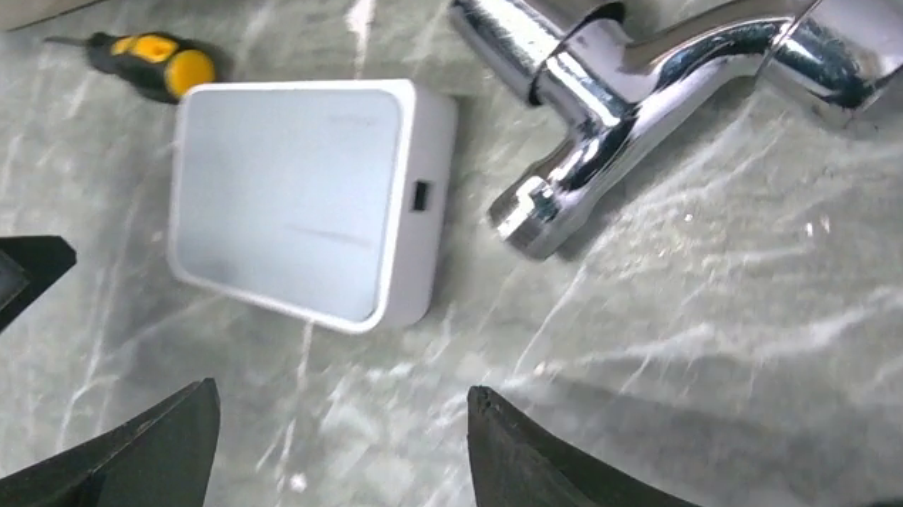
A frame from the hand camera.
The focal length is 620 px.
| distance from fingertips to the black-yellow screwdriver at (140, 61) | 6.4 inches |
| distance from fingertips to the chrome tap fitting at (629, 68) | 3.8 inches |
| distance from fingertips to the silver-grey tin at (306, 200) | 2.6 inches |
